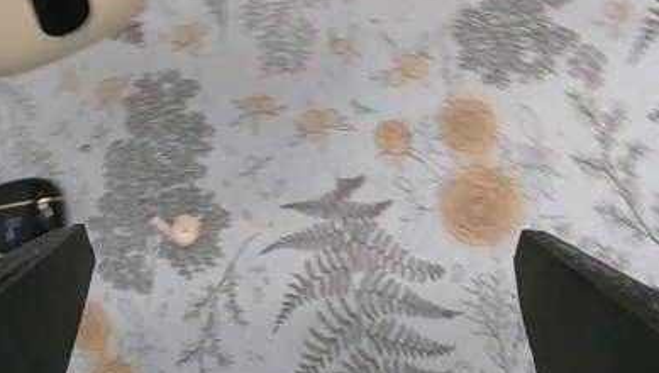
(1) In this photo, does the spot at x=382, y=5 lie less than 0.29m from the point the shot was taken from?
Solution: no
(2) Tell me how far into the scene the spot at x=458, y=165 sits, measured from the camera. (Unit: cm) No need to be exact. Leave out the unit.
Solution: 38
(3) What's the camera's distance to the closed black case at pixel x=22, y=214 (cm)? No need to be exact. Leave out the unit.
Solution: 42
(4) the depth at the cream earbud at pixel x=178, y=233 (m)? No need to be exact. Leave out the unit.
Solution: 0.41
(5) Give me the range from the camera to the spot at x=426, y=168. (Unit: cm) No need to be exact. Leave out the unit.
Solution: 38
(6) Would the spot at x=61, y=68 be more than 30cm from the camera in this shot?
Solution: yes
